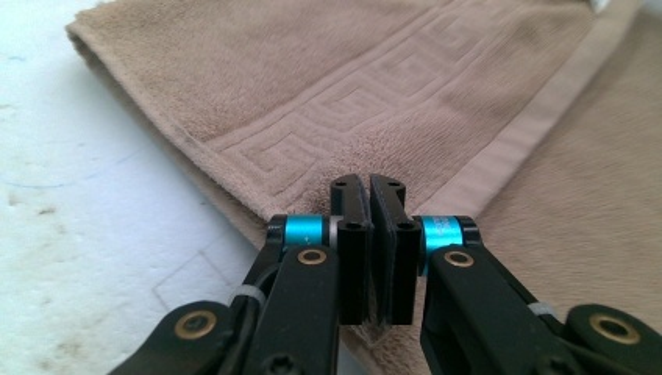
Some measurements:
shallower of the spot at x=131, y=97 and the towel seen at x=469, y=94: the spot at x=131, y=97
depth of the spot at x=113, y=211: 13.0cm
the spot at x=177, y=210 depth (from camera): 13.4cm
